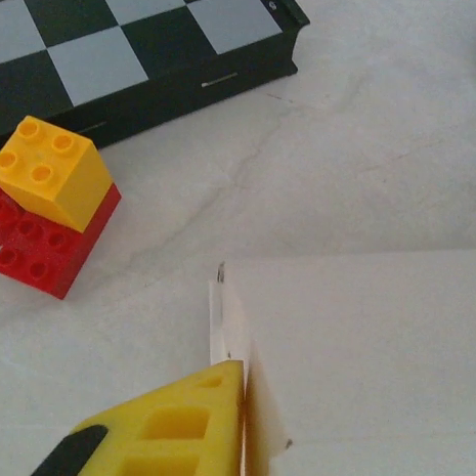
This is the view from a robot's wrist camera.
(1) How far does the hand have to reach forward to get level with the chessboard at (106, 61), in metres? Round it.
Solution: About 0.16 metres, forward only.
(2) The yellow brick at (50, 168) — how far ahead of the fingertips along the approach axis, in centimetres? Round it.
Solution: 9 centimetres or so.
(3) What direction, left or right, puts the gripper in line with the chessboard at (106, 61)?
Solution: Left!
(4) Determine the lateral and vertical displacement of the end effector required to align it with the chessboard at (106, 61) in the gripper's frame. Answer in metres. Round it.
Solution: Move the gripper 0.08 metres to the left and 0.06 metres up.
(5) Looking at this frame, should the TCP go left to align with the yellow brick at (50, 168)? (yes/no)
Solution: yes
